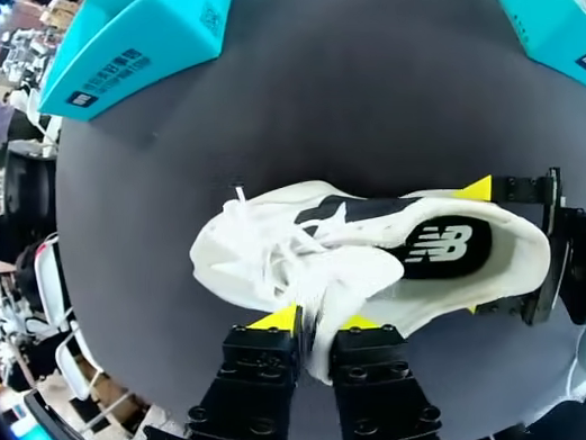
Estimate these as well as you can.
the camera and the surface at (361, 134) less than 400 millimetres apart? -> yes
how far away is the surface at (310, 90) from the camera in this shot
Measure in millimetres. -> 217
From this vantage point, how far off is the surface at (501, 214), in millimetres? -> 109
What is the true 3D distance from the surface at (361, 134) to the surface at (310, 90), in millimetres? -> 70
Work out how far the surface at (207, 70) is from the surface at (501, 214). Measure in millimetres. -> 336
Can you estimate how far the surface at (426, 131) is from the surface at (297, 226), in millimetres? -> 158
